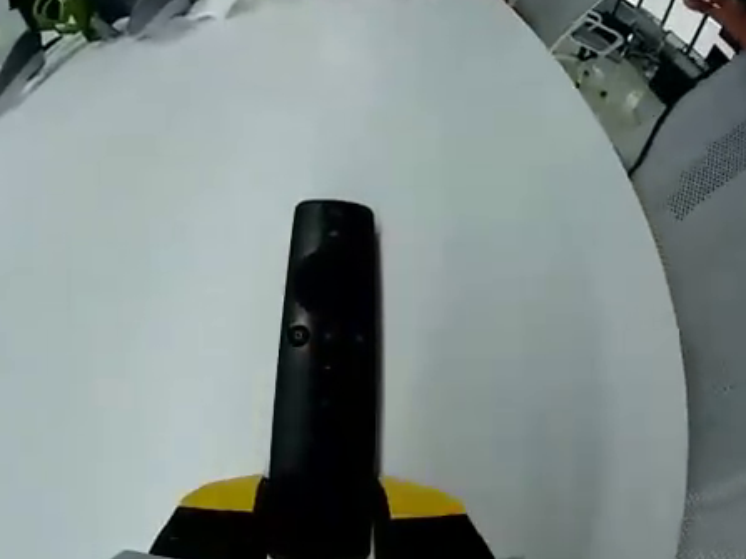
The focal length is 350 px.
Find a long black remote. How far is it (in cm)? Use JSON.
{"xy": [317, 496], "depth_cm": 9.9}
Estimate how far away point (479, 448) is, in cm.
12.2
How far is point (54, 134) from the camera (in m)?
0.222
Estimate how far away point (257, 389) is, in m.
0.134
